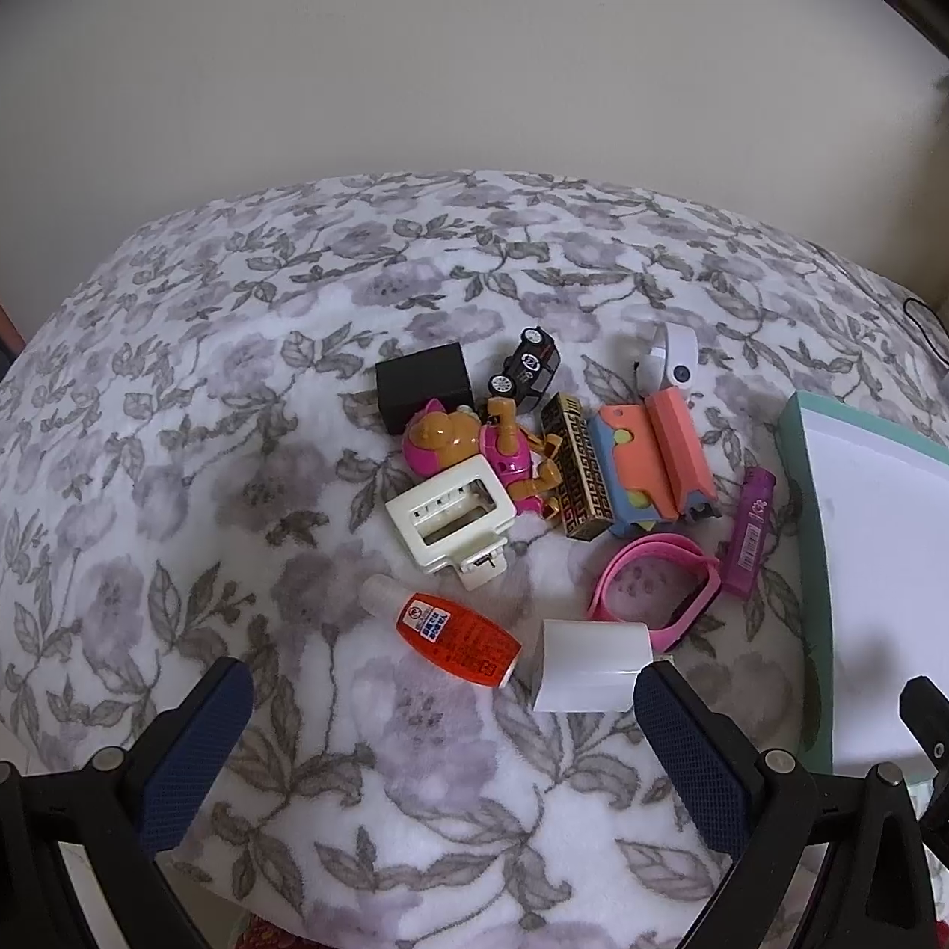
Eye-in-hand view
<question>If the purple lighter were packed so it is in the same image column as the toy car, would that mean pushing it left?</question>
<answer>Yes.</answer>
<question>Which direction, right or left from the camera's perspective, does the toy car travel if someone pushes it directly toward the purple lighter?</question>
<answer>Right.</answer>
